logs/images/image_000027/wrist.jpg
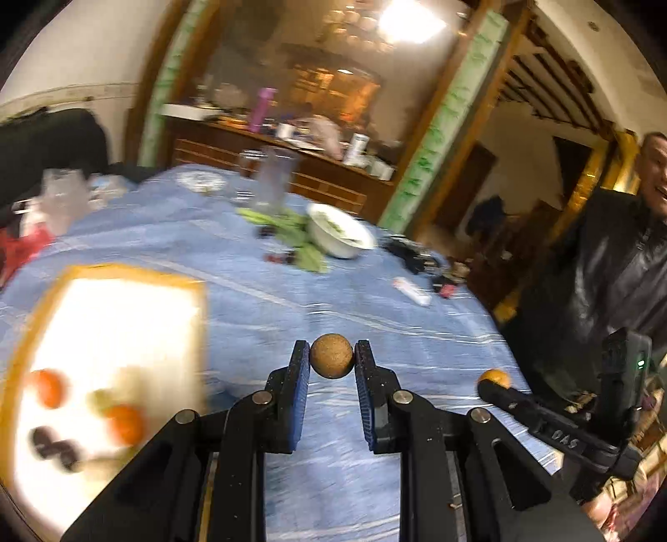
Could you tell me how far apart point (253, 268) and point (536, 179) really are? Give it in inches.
163.7 inches.
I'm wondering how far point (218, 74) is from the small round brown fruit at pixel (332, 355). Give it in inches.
60.1 inches.
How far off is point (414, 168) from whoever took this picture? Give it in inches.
49.6 inches.
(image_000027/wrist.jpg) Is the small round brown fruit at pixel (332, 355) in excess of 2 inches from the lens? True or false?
True.
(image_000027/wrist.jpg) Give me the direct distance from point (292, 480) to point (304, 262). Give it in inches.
13.6 inches.
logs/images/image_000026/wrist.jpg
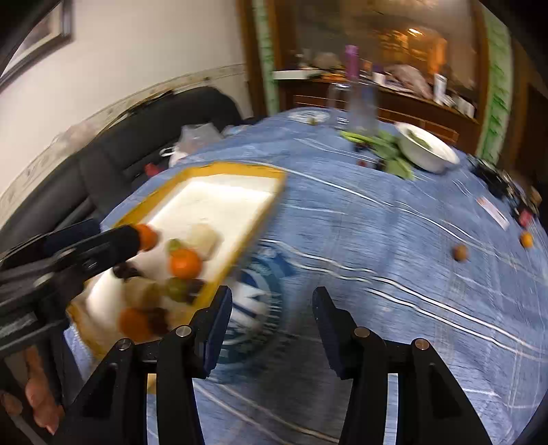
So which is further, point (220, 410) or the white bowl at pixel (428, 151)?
The white bowl at pixel (428, 151).
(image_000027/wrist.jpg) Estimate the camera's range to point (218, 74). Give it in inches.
36.8 inches.
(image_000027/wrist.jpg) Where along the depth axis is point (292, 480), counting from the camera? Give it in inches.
6.6 inches.
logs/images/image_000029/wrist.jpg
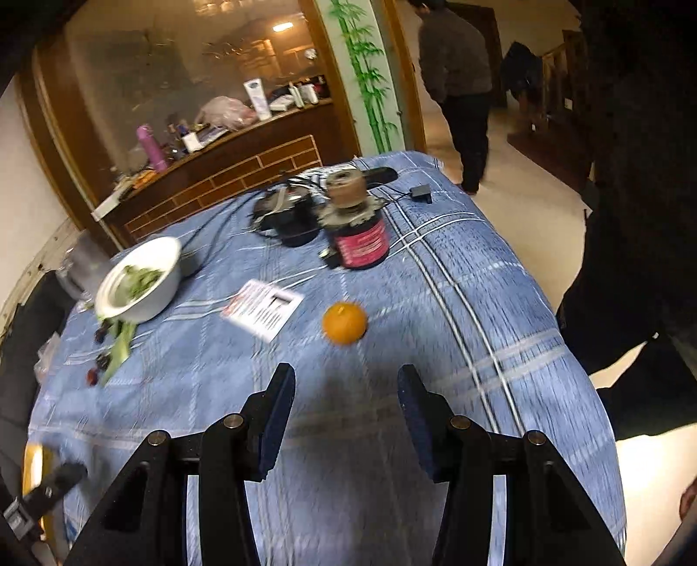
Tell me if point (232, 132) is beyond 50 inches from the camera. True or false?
False.
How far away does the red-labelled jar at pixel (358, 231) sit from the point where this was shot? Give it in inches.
9.0 inches.
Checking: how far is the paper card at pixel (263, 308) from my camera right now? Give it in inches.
10.1 inches.
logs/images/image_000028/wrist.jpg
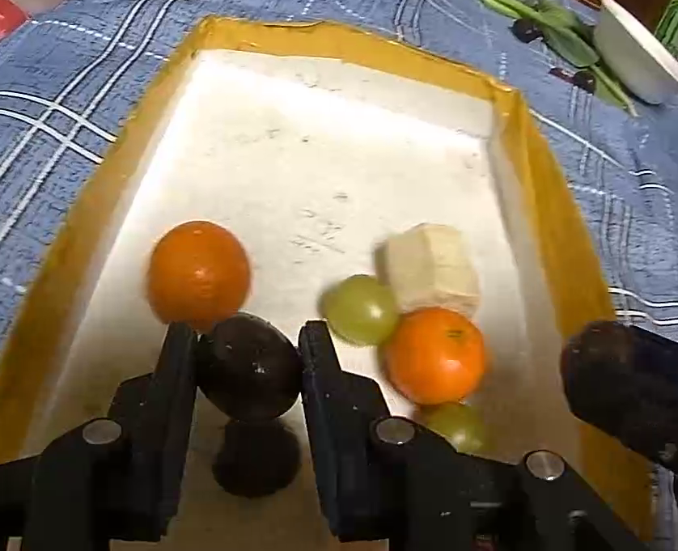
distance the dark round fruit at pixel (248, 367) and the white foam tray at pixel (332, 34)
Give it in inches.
7.7 inches.
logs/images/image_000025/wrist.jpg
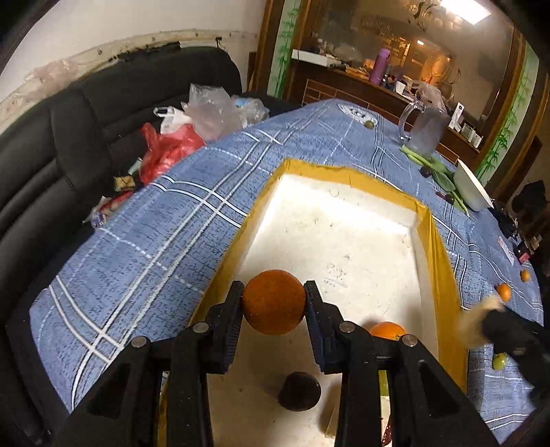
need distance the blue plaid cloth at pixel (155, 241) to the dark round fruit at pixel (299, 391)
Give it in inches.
5.9 inches.
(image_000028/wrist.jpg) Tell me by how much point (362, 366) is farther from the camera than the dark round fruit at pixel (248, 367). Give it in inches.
2.7 inches.
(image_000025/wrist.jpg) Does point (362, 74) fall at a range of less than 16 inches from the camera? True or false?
False.
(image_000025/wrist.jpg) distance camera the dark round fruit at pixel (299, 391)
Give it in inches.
3.8 inches.
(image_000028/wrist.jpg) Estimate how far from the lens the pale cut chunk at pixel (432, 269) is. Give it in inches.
7.1 inches.
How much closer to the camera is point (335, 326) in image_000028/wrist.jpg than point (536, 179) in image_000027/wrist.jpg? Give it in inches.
98.0 inches.
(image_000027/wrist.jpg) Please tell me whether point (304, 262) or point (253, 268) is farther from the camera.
Point (304, 262).
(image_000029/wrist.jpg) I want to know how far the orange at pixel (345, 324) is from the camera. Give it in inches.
7.7 inches.
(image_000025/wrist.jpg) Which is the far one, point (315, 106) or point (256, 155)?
Point (315, 106).
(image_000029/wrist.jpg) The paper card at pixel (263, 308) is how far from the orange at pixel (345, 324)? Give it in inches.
4.0 inches.
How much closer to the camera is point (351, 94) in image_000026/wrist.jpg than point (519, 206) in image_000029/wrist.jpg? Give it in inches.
40.5 inches.
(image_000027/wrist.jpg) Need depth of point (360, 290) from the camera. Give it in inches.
17.9 inches.
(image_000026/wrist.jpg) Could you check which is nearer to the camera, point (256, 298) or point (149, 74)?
Point (256, 298).
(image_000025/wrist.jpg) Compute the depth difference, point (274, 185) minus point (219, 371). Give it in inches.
5.6 inches.
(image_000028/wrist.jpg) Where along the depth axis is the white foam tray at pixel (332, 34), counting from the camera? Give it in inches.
9.4 inches.
